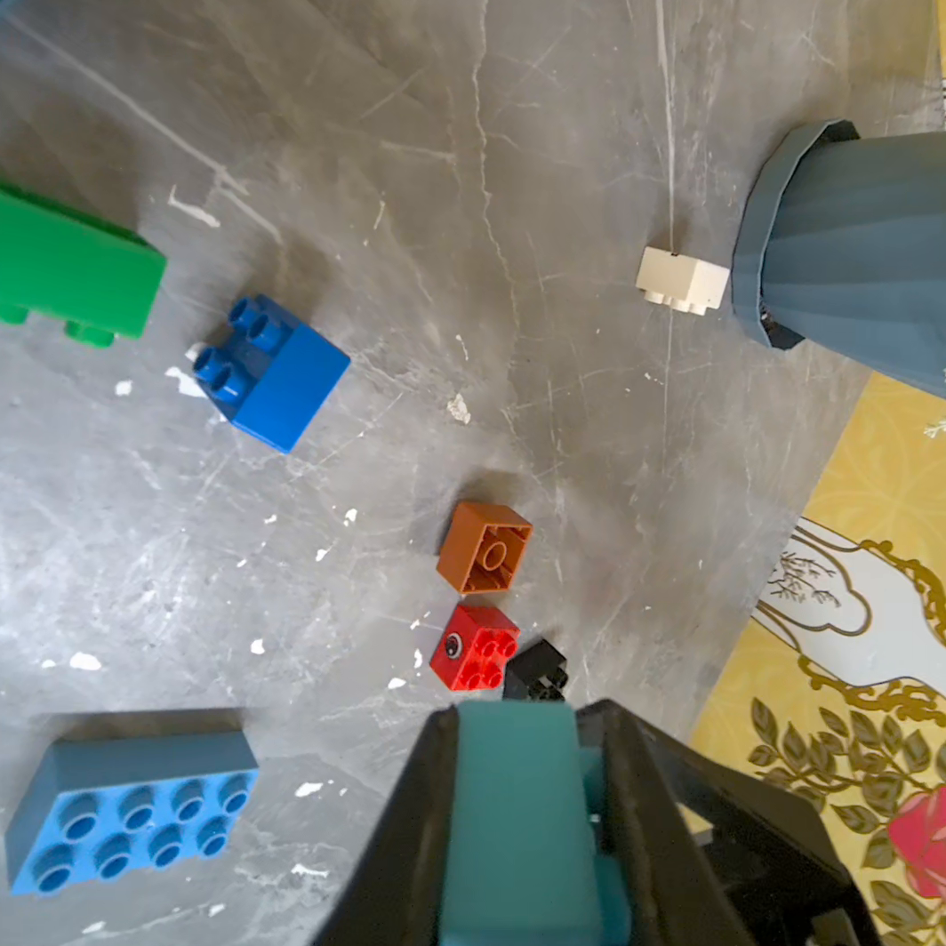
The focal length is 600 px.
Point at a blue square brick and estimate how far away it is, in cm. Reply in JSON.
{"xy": [276, 373], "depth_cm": 15.9}
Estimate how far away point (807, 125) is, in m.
0.349
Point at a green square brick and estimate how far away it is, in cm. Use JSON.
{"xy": [58, 271], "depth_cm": 12.2}
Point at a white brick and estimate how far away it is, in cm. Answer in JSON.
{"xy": [680, 280], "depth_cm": 28.6}
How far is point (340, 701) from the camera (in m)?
0.260
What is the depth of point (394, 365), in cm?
22.1
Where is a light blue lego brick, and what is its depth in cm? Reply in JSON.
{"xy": [520, 813], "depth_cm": 7.7}
